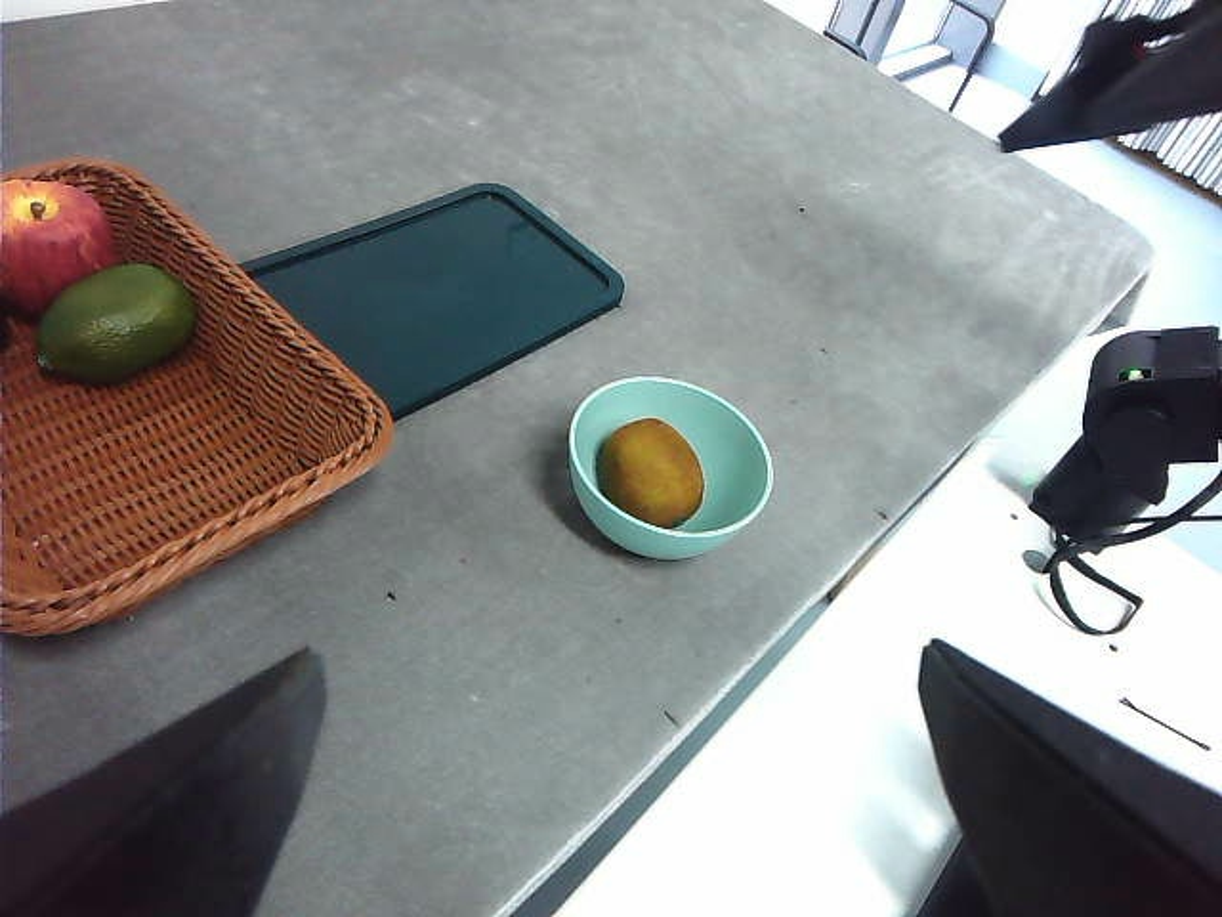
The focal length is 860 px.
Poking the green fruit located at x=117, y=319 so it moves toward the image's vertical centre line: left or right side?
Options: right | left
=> left
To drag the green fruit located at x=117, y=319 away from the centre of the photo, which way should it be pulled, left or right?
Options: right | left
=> left
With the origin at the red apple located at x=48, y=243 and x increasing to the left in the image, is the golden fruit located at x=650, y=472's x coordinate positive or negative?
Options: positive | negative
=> negative
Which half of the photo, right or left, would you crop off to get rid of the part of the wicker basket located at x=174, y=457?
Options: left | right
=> left
